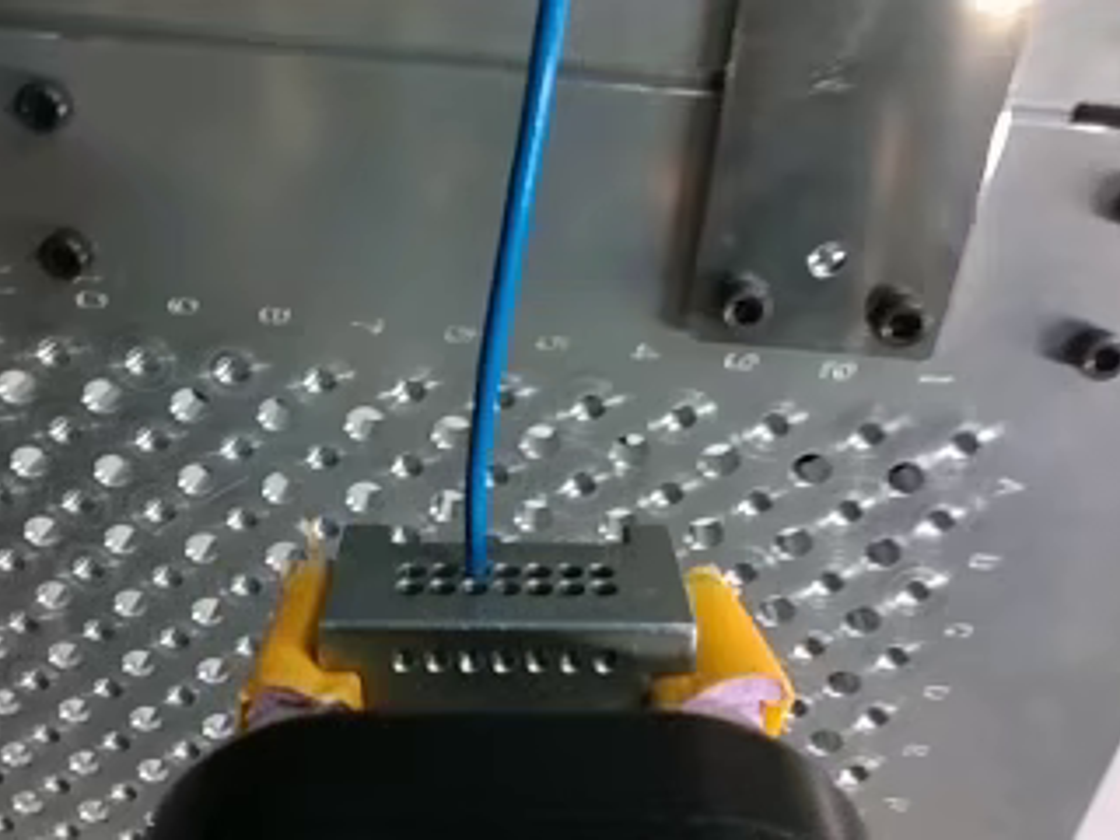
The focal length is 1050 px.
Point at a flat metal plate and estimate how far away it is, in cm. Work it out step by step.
Position in the image: (848, 159)
Edges: (714, 137), (974, 193)
Apparent size = sqrt((974 - 714)^2 + (193 - 137)^2) = 266 px
Actual size ≈ 4.9 cm
Distance from the camera = focal length * actual size / apparent size = 1050 * 4.9 / 266 = 19.3 cm
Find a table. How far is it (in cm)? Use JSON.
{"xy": [8, 456], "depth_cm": 25.2}
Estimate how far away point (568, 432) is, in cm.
23.4
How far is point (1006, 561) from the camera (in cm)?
24.0
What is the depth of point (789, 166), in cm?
19.7
